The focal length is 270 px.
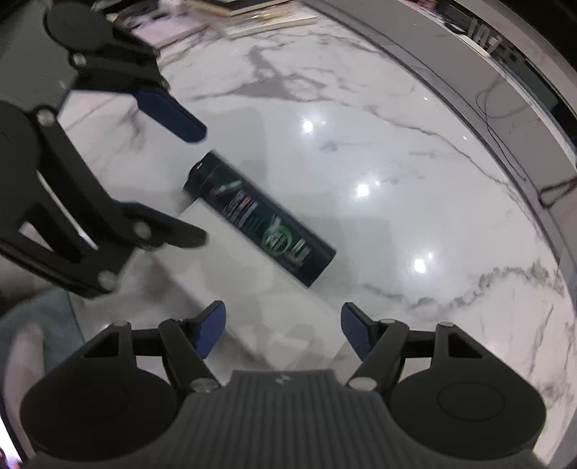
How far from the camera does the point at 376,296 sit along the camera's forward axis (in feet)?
0.697

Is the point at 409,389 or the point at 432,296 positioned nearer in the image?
the point at 409,389

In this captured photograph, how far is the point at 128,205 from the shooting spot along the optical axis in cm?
9.1

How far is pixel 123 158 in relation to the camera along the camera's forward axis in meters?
0.231

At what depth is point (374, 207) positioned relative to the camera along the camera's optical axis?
0.245m

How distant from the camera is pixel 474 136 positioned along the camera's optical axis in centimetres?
33.0

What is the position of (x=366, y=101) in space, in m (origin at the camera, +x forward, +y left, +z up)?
(0.310, -0.107, 0.189)

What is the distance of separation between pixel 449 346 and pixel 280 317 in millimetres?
113

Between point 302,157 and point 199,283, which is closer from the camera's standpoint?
point 199,283

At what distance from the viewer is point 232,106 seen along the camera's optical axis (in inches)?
10.76

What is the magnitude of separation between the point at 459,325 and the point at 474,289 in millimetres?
45

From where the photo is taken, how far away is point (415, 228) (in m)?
0.243

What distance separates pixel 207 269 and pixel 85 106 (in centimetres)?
31.2

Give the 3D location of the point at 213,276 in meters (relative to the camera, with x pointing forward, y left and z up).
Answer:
(0.172, 0.048, -0.021)

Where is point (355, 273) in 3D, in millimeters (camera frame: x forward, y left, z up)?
(218, -57, -24)

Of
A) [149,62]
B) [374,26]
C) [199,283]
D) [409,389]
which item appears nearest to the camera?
[409,389]

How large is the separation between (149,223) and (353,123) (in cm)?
26.4

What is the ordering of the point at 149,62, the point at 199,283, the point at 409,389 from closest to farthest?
the point at 409,389
the point at 149,62
the point at 199,283

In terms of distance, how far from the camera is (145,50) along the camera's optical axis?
0.108 metres

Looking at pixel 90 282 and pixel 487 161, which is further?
pixel 487 161

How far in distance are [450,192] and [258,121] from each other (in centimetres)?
23.3

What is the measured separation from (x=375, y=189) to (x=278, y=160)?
100mm

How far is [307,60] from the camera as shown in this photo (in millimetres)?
332
